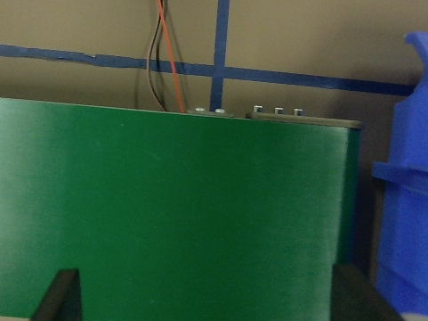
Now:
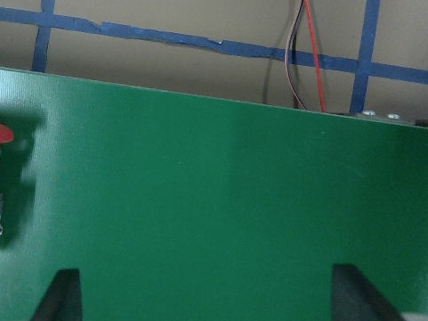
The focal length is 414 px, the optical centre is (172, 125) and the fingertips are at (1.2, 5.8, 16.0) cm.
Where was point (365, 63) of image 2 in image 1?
[219, 68]
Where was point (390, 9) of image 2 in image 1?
[237, 21]
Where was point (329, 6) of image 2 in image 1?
[185, 21]
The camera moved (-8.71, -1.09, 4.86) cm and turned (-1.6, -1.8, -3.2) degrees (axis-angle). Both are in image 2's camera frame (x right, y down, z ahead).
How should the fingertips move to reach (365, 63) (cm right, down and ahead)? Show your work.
Match in image 1: (219, 68)
Lens distortion: small
Without the rotation = (219, 68) rotated by (1.6, 1.8, 3.2) degrees = (236, 59)
Parallax in x = 236 - 365 = -129 px
Pixels from centre = 236 - 172 = 64 px
Depth = (focal length · move right - pixels from centre · move ahead) / parallax = (414 · (-8.71) - 64 · 4.86) / (-129) = (-3605.94 - 311.04) / (-129) = -3916.98 / (-129) = 30.4 cm
Right of the camera = (x - centre x) · depth / focal length = (365 - 172) · 30.4 / 414 = 14.2 cm
Down from the camera = (y - centre y) · depth / focal length = (63 - 125) · 30.4 / 414 = -4.6 cm
Offset = (right, down, depth) - fingertips = (14.2, -4.6, 30.4) - (1.2, 5.8, 16.0) = (13.0, -10.4, 14.4) cm
Between the fingers? no
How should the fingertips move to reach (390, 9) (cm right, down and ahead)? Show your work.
Match in image 1: (237, 21)
Lens distortion: small
Without the rotation = (237, 21) rotated by (1.6, 1.8, 3.2) degrees = (257, 12)
Parallax in x = 257 - 390 = -133 px
Pixels from centre = 257 - 172 = 85 px
Depth = (focal length · move right - pixels from centre · move ahead) / parallax = (414 · (-8.71) - 85 · 4.86) / (-133) = (-3605.94 - 413.1) / (-133) = -4019.04 / (-133) = 30.2 cm
Right of the camera = (x - centre x) · depth / focal length = (390 - 172) · 30.2 / 414 = 15.9 cm
Down from the camera = (y - centre y) · depth / focal length = (9 - 125) · 30.2 / 414 = -8.5 cm
Offset = (right, down, depth) - fingertips = (15.9, -8.5, 30.2) - (1.2, 5.8, 16.0) = (14.7, -14.3, 14.2) cm
Between the fingers? no
